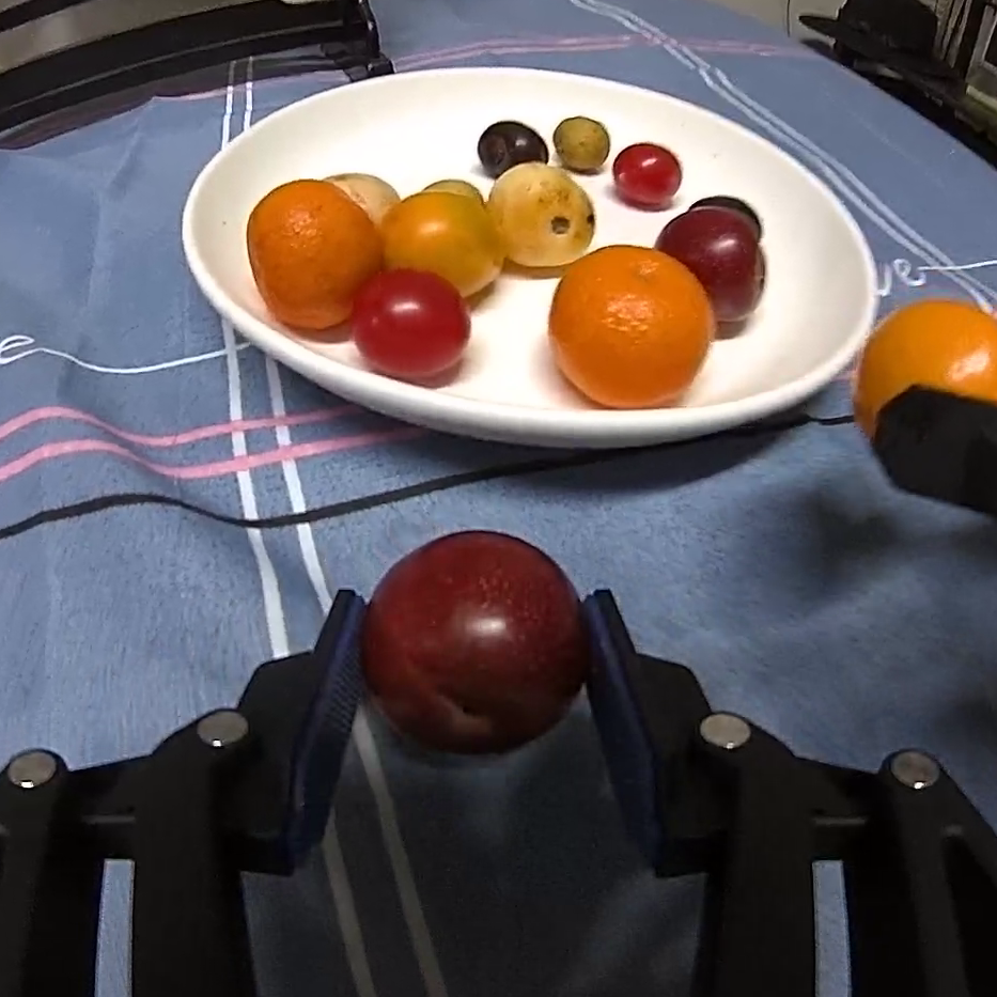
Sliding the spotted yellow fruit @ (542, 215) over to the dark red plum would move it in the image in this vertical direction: down.
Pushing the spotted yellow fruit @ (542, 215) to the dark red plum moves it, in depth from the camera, closer
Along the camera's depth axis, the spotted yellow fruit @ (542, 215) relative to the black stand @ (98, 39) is closer.
